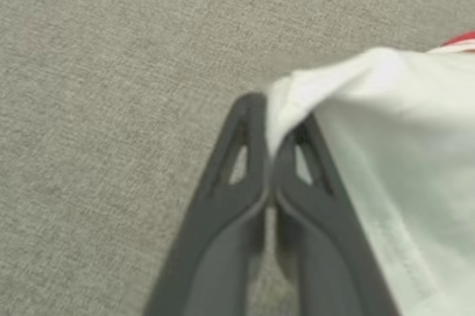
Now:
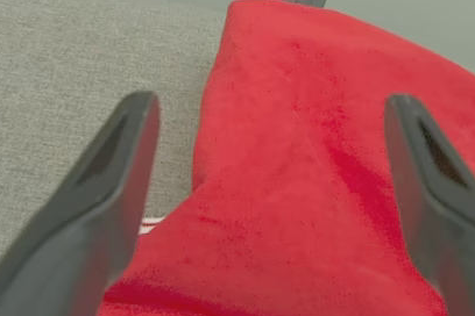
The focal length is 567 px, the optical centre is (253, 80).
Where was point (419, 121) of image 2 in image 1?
moved
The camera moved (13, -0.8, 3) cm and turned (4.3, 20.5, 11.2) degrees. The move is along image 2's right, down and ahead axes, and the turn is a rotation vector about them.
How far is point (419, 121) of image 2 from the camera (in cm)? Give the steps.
Same point in image 1: it moved, so can't triangulate
Estimated depth ≈ 9.3 cm
